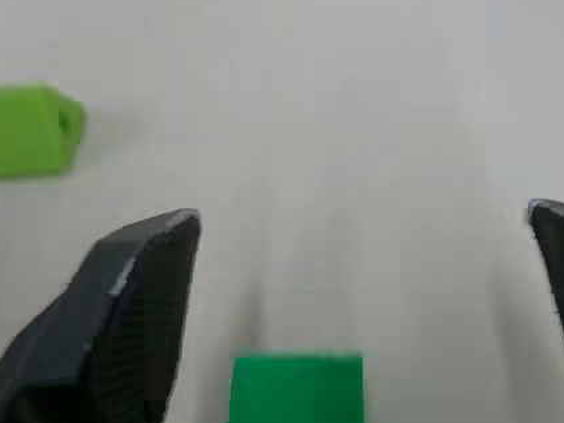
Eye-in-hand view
**Find the depth of point [343, 375]. (in m) Reply in plain English.**
The camera is 0.113 meters from point [343, 375].

**Point [56, 304] is it farther from camera than point [378, 244]?**
No

**In three-dimensional space, how far apart are point [351, 216] and point [336, 176] in m? Reply in plain English.**
Straight line: 0.016 meters.

**distance from camera to point [347, 230] in m? Reply in plain English.**
Roughly 0.157 meters.

**please estimate depth for point [351, 216]
(in m) Reply in plain English.**
That's 0.160 meters.

